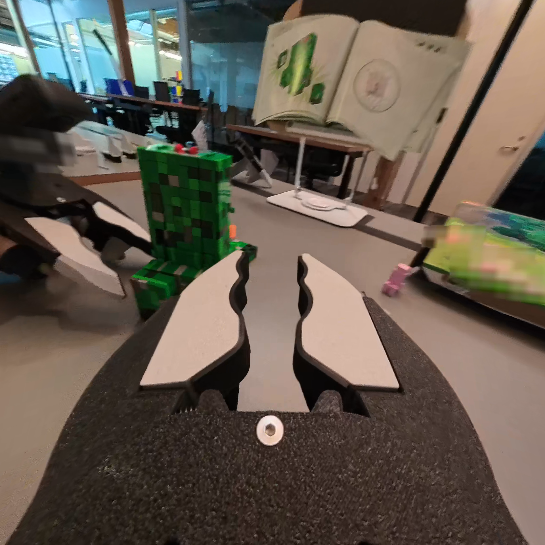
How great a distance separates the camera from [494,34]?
93.69 inches

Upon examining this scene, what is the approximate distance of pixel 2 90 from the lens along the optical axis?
162 millimetres

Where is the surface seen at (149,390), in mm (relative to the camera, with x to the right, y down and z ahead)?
(-33, 31, 61)

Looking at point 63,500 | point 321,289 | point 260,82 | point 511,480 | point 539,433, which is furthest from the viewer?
point 260,82

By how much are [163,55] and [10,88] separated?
676.5cm

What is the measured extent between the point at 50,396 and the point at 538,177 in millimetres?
4178

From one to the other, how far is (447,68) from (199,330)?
1.924ft

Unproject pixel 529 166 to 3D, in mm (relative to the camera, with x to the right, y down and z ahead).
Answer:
(2934, -1206, 2607)

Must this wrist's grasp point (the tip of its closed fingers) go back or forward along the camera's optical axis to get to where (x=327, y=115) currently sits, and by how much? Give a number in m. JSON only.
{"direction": "forward", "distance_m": 0.313}

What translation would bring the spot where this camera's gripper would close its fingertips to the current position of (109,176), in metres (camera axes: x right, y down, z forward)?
(-0.384, -0.217, 0.394)

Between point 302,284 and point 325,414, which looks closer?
point 325,414

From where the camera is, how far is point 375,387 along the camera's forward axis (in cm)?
6.2

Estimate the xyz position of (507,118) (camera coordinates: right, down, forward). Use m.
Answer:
(2.621, -1.713, 2.548)

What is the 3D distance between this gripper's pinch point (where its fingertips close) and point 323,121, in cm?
44.3

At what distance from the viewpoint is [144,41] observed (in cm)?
467.1

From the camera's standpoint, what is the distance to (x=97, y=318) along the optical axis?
218 mm

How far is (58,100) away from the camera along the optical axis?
0.558 feet

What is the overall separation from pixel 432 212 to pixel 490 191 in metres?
0.622

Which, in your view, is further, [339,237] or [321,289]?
[339,237]

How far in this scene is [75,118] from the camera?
19.0cm

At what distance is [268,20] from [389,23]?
197.37 inches

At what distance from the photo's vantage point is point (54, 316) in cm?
21.2

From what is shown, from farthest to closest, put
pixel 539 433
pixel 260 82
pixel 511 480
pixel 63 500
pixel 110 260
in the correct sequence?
1. pixel 260 82
2. pixel 110 260
3. pixel 539 433
4. pixel 511 480
5. pixel 63 500

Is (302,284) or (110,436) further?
(302,284)

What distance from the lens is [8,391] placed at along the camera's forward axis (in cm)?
15.7

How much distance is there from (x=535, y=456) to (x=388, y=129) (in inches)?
18.52

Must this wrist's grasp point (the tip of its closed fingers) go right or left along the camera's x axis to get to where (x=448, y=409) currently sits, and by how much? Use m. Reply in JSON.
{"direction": "right", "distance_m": 0.044}
